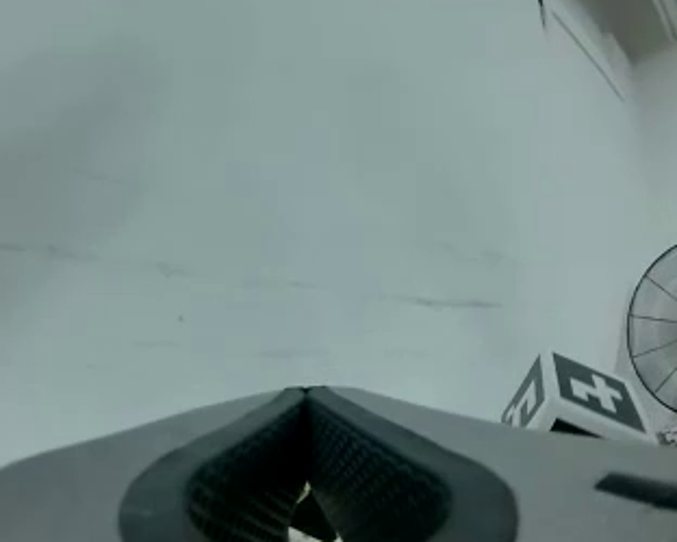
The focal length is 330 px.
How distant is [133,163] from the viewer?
36.8 cm

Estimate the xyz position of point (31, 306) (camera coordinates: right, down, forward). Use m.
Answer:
(-0.391, 0.059, 0.318)

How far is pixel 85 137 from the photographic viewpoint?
33.1 centimetres

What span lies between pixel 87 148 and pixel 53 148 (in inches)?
1.89

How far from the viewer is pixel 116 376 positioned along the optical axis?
1.244ft

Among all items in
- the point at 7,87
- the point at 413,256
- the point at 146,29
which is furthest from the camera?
the point at 413,256

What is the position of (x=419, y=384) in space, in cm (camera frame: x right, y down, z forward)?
(16.5, 23.0, 65.0)

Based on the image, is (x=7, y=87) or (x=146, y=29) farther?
(x=146, y=29)

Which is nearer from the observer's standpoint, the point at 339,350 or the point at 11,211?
the point at 11,211

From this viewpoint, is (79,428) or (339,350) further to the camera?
(339,350)

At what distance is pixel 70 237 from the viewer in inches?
13.26

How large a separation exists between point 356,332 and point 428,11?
72.8 cm

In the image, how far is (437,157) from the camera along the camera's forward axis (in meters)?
0.637

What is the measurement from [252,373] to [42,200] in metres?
0.382

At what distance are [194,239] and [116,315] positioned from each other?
5.83 inches

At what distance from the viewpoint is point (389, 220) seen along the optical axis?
0.582 m

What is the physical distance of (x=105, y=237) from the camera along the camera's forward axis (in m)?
0.360

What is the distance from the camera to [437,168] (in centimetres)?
63.8

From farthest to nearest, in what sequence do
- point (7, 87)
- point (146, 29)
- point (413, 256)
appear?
point (413, 256) → point (146, 29) → point (7, 87)

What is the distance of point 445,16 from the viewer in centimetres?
64.8

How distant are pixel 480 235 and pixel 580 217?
0.615 meters

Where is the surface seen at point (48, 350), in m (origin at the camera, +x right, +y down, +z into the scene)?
(-0.374, 0.117, 0.333)

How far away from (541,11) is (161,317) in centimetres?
154.1
